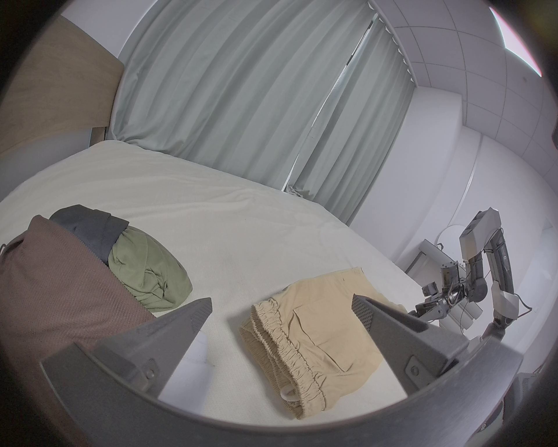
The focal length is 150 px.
Q: Range to the surface at x=301, y=147 (millimeters)?
A: 1246 millimetres
Q: Compare the depth of the surface at x=190, y=296 and the surface at x=234, y=122; which is closer to the camera?
A: The surface at x=190, y=296
Q: Which one is closer up, the surface at x=362, y=130 or the surface at x=320, y=313?
A: The surface at x=320, y=313
Q: Does the surface at x=381, y=255 lie farther from the camera than the surface at x=226, y=184? Write 1 for yes and 0 for no.
A: 1
Q: How long would a straight line from the surface at x=362, y=130 to the surface at x=301, y=147 be (millimeters)?
A: 824 millimetres
